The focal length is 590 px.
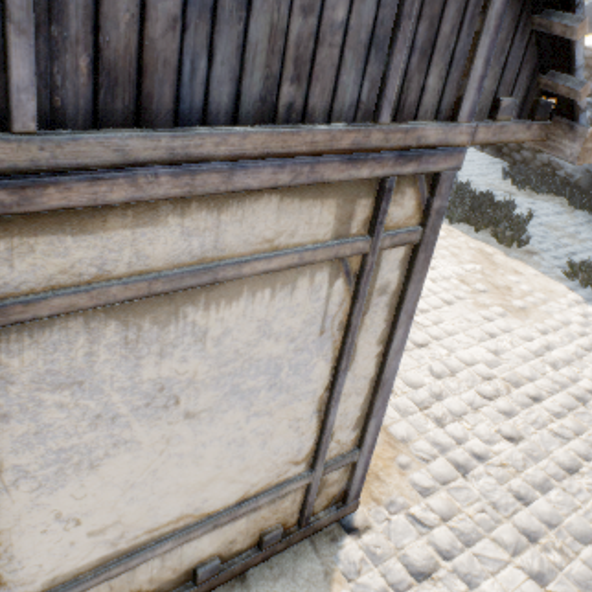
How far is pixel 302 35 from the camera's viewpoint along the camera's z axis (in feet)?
7.63

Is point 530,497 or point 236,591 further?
point 530,497

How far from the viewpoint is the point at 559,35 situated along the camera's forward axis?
9.72ft

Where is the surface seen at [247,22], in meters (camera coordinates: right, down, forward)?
(-0.18, -1.05, 2.16)

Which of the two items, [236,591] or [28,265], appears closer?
[28,265]

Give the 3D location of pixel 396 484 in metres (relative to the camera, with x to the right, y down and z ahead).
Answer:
(0.85, 1.54, 5.07)

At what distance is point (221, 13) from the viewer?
209 centimetres

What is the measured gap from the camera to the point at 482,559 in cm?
460

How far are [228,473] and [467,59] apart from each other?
2.70 meters

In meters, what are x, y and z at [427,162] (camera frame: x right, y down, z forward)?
(0.71, -0.73, 3.07)

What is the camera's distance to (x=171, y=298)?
8.73 ft

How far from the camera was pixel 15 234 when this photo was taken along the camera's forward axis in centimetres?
211

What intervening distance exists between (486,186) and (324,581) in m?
9.60

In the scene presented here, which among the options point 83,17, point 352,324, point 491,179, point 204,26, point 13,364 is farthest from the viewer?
point 491,179

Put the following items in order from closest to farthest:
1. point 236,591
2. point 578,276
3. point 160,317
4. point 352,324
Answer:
point 160,317
point 352,324
point 236,591
point 578,276

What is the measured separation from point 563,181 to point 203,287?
39.9ft

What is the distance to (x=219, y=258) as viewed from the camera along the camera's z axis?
2690mm

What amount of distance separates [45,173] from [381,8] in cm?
156

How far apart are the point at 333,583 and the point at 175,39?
370cm

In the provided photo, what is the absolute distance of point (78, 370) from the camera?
8.50 ft

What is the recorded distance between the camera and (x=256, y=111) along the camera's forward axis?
2.40 meters

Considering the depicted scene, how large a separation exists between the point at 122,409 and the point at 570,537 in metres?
3.91

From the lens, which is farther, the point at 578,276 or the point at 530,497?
the point at 578,276
